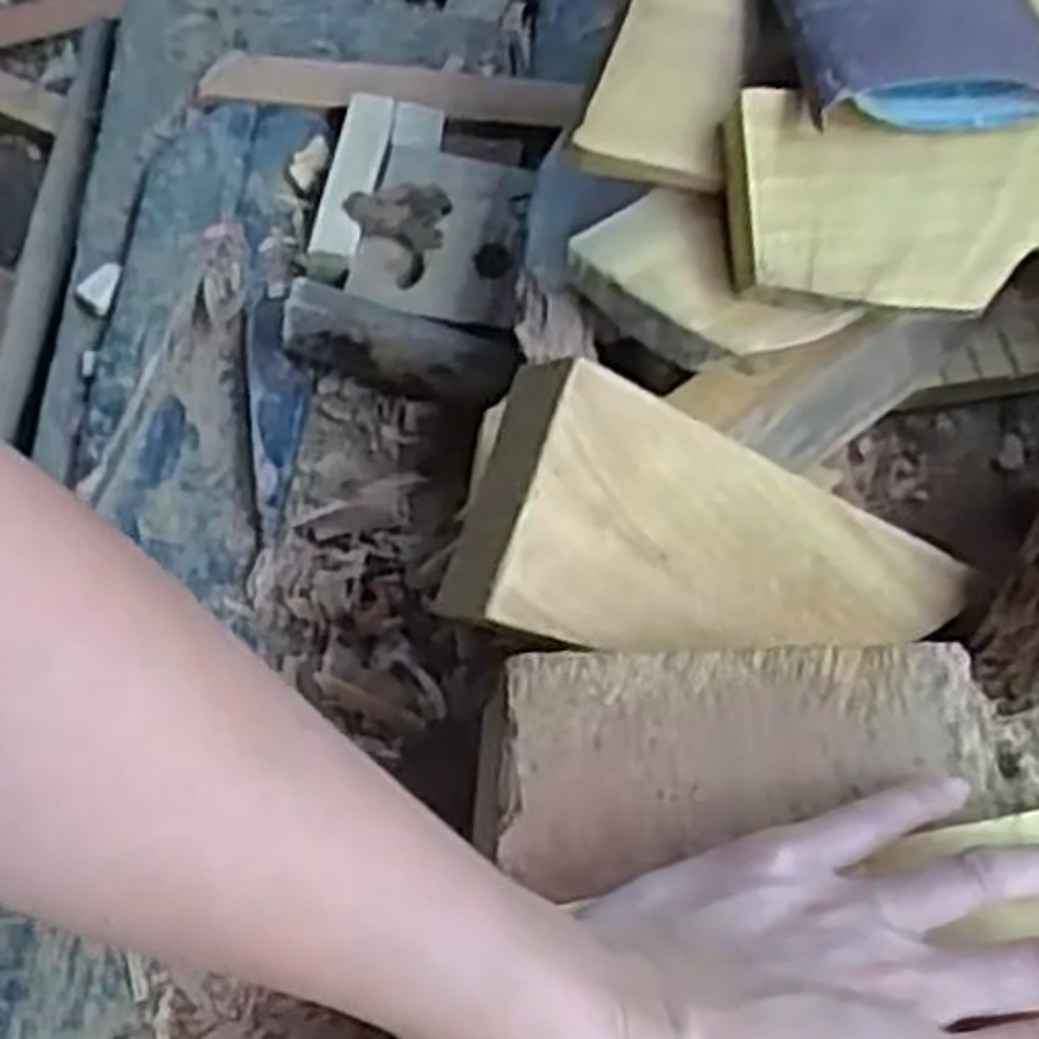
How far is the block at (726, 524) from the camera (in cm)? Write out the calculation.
Endpoints: (487, 452), (960, 612)
Physical size ~ 18.9 cm
Size in the image = sqrt((960 - 487)**2 + (612 - 452)**2) = 499 px
Focal length ~ 1360 px
Depth = focal length * physical size / size in the image = 1360 * 18.9 / 499 = 51.5 cm
